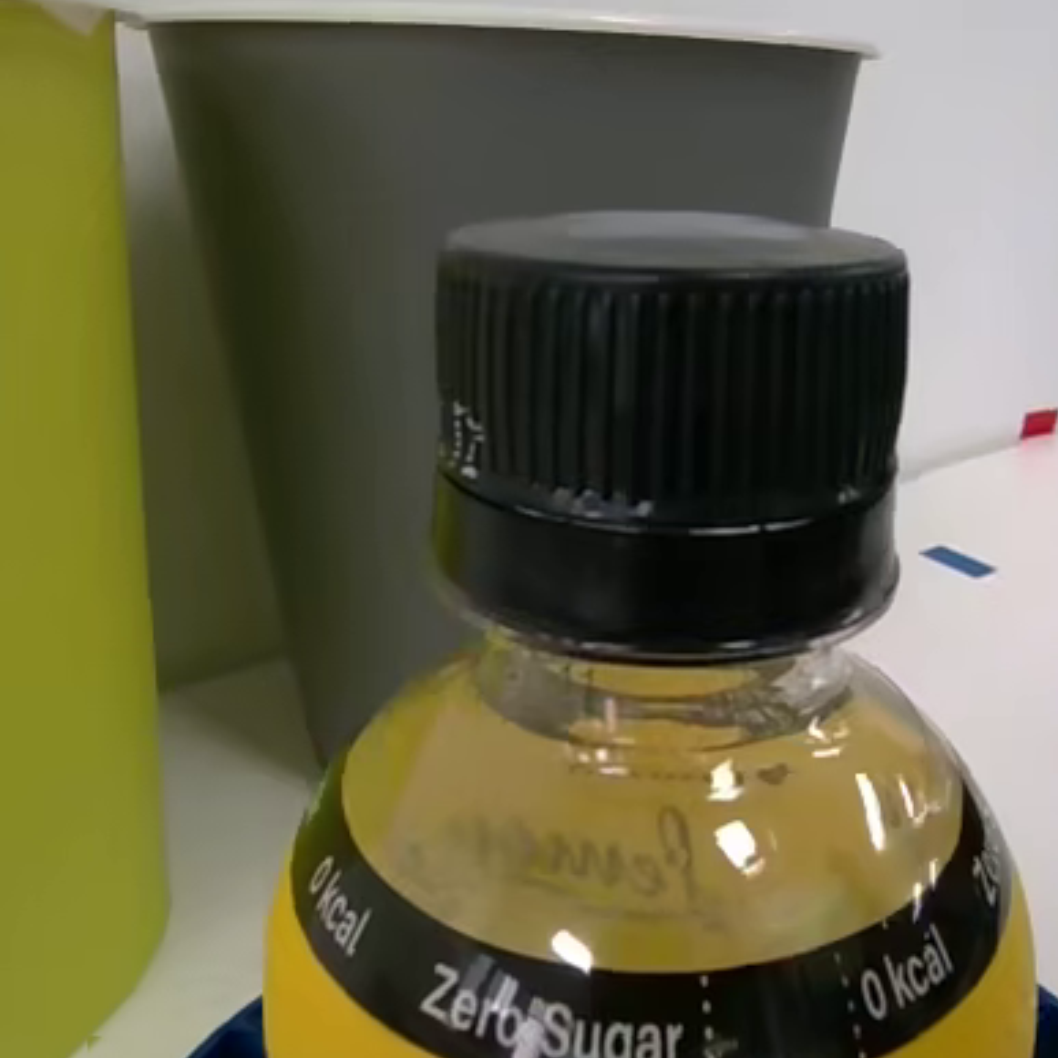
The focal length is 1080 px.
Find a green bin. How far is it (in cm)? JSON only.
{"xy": [69, 545], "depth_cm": 21.9}
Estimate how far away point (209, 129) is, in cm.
25.7
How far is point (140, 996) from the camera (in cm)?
27.5
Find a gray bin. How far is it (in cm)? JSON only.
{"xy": [343, 326], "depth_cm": 26.2}
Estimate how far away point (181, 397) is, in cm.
38.1
